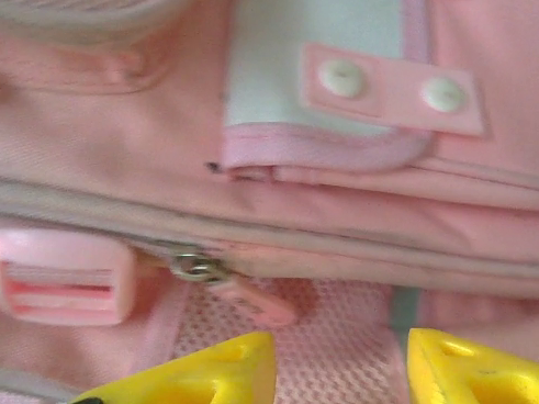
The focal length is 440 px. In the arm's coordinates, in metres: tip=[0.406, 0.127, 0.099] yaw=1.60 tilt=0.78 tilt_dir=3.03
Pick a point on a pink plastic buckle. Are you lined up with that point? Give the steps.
Pink plastic buckle: pixel (46, 277)
Going straight down, the gripper lands at: (318, 346)
Gap right in the image ≈ -0.073 m
Gap up in the image ≈ 0.018 m
Image right, in the arm's axes = (cos(yaw), sin(yaw)) = (cos(1.60), sin(1.60)) = (-0.029, 1.000)
Image up, in the arm's axes = (-sin(yaw), cos(yaw)) = (-1.000, -0.029)
Move = gap right · image right + gap up · image up = -0.073 · (-0.029, 1.000) + 0.018 · (-1.000, -0.029) = (-0.016, -0.074) m
Target = tip + move = (0.406, 0.127) + (-0.016, -0.074) = (0.390, 0.053) m
Length of the move = √((-0.016)² + (-0.074)²) = 0.076 m
Lined up (within 0.02 m)? 0.076 ≥ 0.02, so no
